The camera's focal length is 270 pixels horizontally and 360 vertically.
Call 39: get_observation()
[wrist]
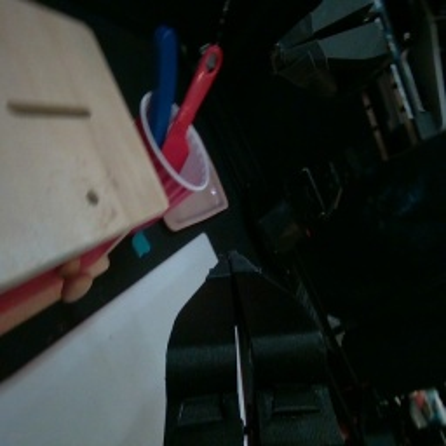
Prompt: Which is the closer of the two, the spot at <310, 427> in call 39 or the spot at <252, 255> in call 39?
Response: spot at <310, 427> in call 39

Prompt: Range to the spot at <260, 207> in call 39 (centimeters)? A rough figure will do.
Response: 63

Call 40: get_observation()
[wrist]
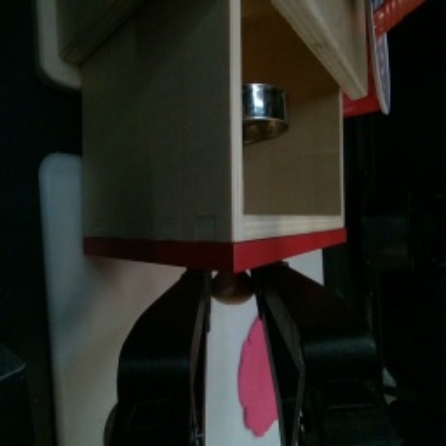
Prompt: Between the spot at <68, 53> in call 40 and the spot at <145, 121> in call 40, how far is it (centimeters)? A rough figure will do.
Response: 5

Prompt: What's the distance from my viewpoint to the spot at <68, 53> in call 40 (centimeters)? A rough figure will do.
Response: 11

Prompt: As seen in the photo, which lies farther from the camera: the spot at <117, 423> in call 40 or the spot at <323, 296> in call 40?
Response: spot at <323, 296> in call 40

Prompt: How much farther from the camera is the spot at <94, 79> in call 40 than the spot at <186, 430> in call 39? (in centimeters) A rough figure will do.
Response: 5

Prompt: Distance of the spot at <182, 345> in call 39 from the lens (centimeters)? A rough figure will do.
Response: 7

